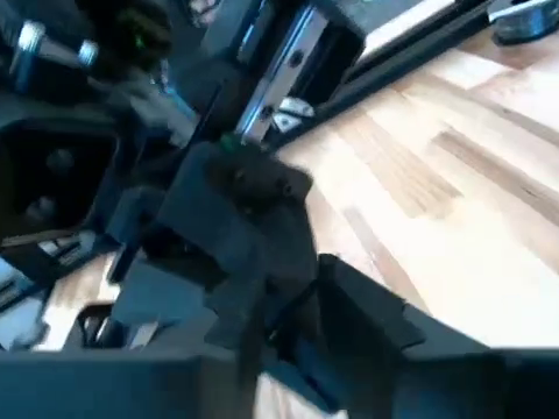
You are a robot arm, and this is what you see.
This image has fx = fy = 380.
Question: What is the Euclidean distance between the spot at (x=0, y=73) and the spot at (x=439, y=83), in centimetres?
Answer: 42.7 cm

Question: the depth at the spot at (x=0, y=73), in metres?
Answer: 0.100 m

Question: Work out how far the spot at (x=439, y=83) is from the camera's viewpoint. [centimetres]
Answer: 42.8 cm

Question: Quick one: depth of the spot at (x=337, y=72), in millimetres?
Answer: 145 mm

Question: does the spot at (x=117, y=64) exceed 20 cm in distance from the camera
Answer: no

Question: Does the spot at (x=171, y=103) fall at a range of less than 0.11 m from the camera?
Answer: no

